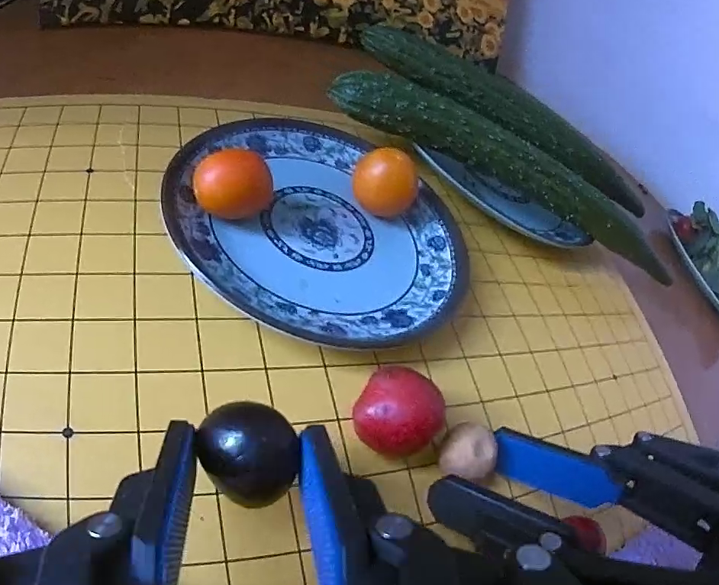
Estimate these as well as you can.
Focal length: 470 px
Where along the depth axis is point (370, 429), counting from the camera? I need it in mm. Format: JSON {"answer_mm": 148}
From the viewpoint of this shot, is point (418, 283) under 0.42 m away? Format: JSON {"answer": true}
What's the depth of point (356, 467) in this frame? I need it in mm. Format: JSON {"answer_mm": 157}
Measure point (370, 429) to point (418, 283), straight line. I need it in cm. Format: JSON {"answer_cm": 8.9}
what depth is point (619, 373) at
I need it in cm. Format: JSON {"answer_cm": 25.9}
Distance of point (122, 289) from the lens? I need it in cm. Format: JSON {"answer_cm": 16.3}
